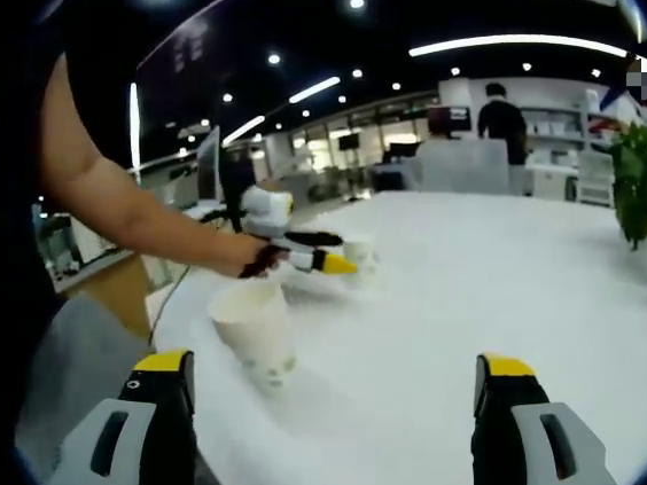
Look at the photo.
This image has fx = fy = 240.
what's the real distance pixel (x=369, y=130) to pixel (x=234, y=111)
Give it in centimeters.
Just about 312.3cm.

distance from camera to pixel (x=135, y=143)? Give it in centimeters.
The depth is 382.3cm.

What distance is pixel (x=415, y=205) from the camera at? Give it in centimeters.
About 88.9cm.

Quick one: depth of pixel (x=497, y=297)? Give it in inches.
Maybe 11.2in.

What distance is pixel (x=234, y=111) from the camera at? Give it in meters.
Somewhere near 4.601m.

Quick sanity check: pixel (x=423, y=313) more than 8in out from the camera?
Yes.

